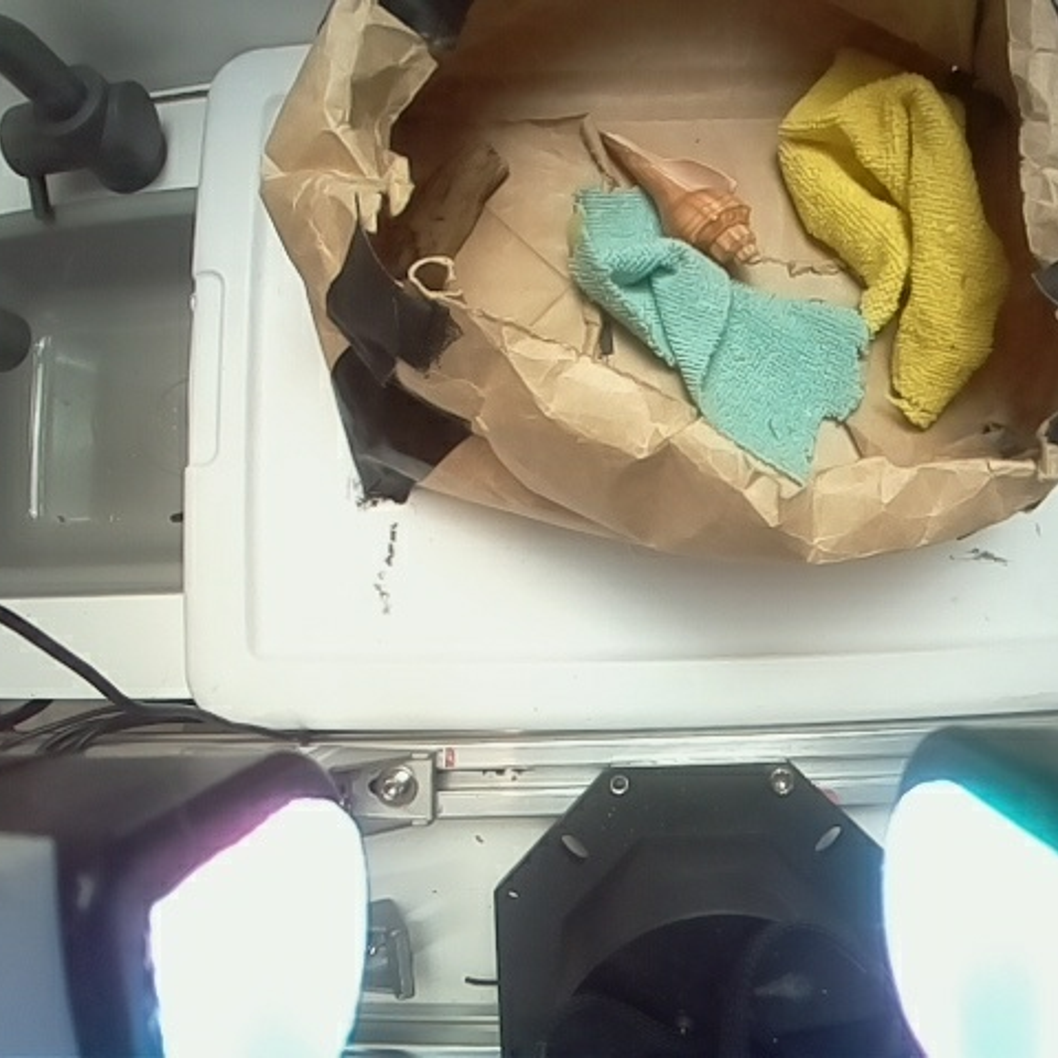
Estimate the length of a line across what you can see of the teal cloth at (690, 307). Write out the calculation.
Physical size ~ 13.5 cm
Opposite edges: (574, 230), (849, 414)
Size in the image = sqrt((849 - 574)**2 + (414 - 230)**2) = 331 px
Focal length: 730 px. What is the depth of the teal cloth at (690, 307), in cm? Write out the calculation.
Distance = focal length * physical size / size in the image = 730 * 13.5 / 331 = 29.8 cm
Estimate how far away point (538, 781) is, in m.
0.305
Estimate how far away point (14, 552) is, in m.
0.341
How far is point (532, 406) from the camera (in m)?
0.186
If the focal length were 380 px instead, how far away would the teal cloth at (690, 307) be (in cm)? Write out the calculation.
Distance = focal length * physical size / size in the image = 380 * 13.5 / 331 = 15.5 cm
